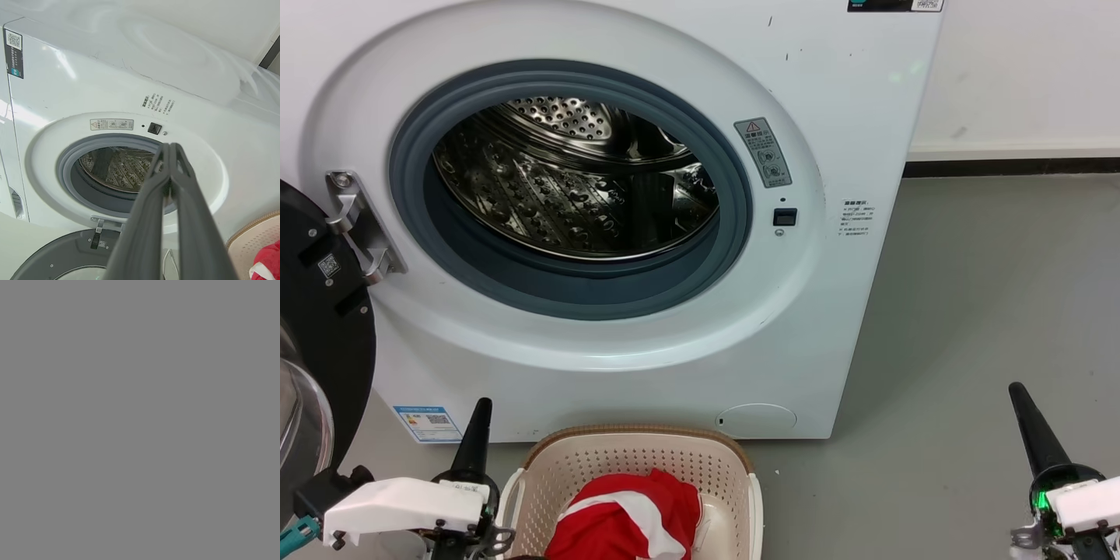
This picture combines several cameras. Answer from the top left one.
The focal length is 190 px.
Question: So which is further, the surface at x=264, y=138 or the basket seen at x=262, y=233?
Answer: basket seen at x=262, y=233

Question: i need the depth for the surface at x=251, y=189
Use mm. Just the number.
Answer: 432

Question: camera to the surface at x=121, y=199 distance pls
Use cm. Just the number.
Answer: 64.2

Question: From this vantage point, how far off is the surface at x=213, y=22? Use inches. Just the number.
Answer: 28.4

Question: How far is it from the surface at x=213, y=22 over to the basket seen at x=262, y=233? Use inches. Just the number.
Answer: 30.3

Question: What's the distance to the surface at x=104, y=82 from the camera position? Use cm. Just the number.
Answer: 29.6

